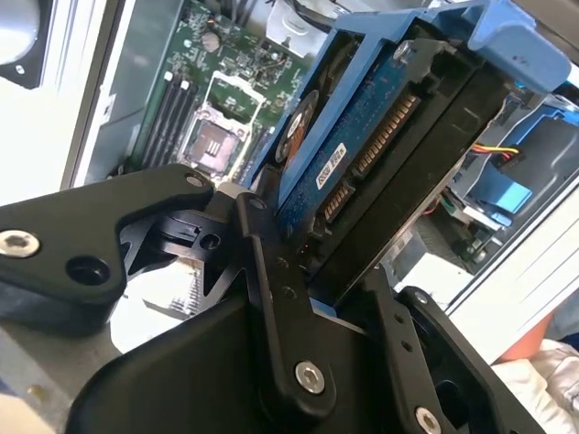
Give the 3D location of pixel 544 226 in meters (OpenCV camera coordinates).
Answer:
(0.242, 0.009, 0.339)

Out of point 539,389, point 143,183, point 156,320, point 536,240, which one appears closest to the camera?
point 143,183

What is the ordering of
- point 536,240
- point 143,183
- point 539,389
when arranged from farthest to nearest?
point 539,389
point 536,240
point 143,183

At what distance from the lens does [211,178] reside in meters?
0.484

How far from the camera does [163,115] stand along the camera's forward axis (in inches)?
17.67

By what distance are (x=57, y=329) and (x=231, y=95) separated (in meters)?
0.413

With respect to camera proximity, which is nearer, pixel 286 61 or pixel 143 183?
pixel 143 183

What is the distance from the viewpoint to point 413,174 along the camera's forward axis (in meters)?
0.091

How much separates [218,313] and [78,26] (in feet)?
1.618

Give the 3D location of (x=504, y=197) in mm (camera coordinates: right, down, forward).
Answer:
(205, -19, 342)

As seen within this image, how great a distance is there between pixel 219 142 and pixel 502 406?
0.427 metres

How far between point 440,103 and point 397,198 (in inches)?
0.97

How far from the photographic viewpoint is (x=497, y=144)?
328 millimetres

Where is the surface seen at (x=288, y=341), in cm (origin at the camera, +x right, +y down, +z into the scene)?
(0.0, 2.4, 6.8)

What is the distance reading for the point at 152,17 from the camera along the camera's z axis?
1.066ft

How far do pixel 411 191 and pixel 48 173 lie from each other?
57.3 cm

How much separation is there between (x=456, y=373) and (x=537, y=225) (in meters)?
0.313

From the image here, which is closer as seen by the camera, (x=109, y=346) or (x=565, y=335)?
(x=109, y=346)

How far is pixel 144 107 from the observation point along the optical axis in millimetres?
440

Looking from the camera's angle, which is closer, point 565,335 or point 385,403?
point 385,403

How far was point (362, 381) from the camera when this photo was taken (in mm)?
79

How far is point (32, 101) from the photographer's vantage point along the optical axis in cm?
47.2

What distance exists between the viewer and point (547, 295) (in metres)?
0.587
